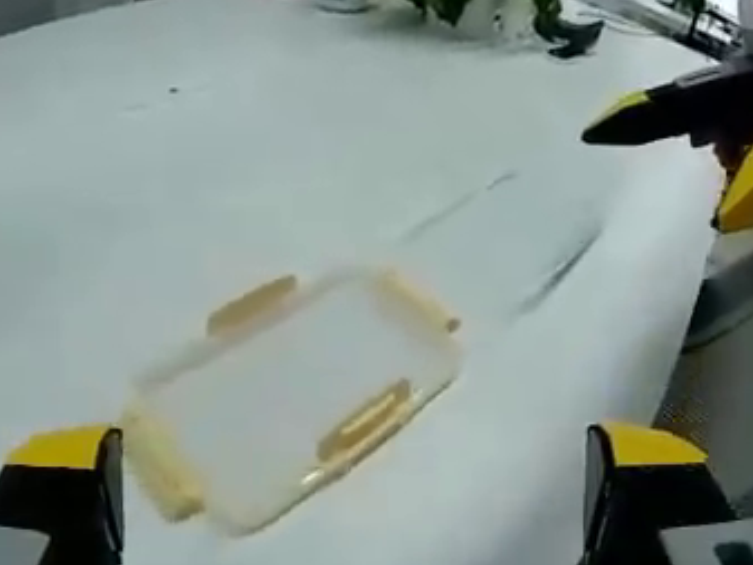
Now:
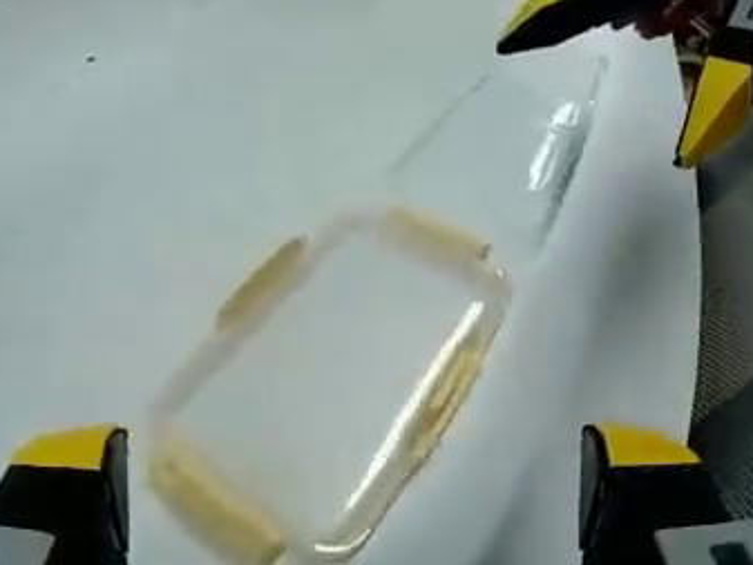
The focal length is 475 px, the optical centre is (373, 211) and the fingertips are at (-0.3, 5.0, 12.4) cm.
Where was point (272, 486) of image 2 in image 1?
[210, 460]
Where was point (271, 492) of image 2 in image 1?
[208, 464]
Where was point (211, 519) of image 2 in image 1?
[151, 468]
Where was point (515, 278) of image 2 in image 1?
[469, 353]
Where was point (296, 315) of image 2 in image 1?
[272, 338]
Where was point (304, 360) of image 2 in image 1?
[267, 374]
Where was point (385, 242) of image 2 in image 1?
[367, 299]
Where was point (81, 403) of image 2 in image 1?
[77, 369]
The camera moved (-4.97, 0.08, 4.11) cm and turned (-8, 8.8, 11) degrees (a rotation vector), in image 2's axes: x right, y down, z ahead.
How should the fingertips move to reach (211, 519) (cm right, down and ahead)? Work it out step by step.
In image 1: (151, 468)
Lens distortion: too large to triangulate
Depth ≈ 15.0 cm
Right of the camera ≈ -6.4 cm
Down from the camera ≈ 12.1 cm
From the fingertips = (right, down, depth) - fingertips = (-6.4, 12.1, 15.0) - (-0.3, 5.0, 12.4) = (-6.1, 7.1, 2.6) cm
Between the fingers? no
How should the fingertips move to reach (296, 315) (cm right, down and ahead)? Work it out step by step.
In image 1: (272, 338)
Lens distortion: small
With the camera's turn undone = (272, 338) rotated by (8, -8.8, -11) degrees = (218, 297)
Disparity in x = 218 - 296 = -78 px
Pixels from centre = 218 - 373 = -155 px
Depth = (focal length · move right - pixels from centre · move ahead) / disparity = (475 · (-4.97) - (-155) · 4.11) / (-78) = (-2360.75 - (-637.05)) / (-78) = -1723.7 / (-78) = 22.1 cm
Right of the camera ≈ -3.7 cm
Down from the camera ≈ 5.0 cm
From the fingertips = (right, down, depth) - fingertips = (-3.7, 5.0, 22.1) - (-0.3, 5.0, 12.4) = (-3.4, 0.0, 9.7) cm
Between the fingers? no
